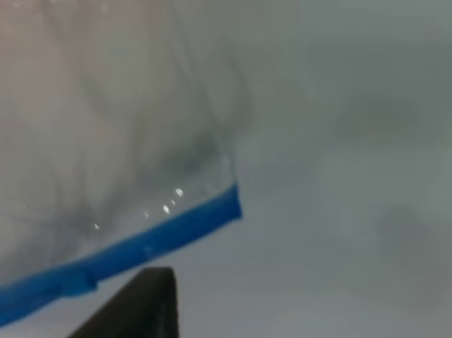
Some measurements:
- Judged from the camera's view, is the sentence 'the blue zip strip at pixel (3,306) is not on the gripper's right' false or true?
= true
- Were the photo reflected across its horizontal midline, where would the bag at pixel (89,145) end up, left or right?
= left
